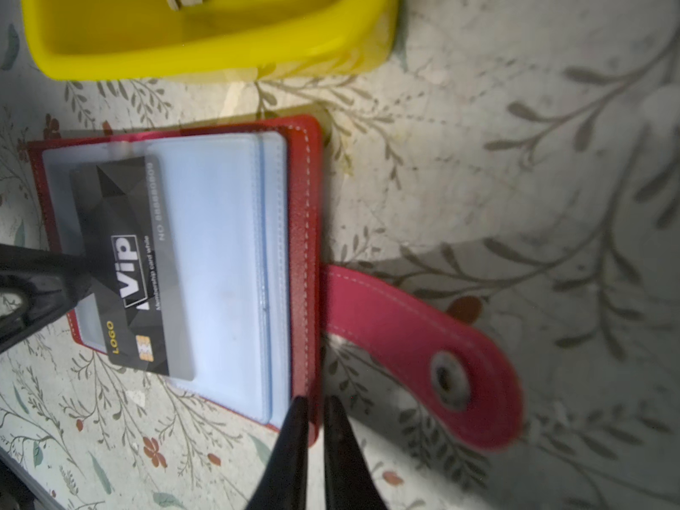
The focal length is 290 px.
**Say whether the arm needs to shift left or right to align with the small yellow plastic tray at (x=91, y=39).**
My answer: left.

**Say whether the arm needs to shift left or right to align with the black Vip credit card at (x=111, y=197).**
My answer: left.

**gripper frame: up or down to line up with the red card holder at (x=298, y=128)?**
In the gripper's frame, the vertical direction toward the red card holder at (x=298, y=128) is up.

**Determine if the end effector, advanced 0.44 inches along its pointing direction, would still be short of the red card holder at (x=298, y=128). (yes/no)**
yes

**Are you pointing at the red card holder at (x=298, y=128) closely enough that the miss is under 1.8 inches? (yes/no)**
no

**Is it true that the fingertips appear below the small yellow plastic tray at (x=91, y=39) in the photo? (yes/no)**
Yes.

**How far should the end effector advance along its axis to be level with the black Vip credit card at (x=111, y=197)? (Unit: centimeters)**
4.4 centimeters more.

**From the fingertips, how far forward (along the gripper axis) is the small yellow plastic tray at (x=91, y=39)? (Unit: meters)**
Roughly 0.027 meters.

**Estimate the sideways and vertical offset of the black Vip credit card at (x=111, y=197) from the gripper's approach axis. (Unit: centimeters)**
It's 8.1 centimeters to the left and 5.6 centimeters up in the gripper's frame.

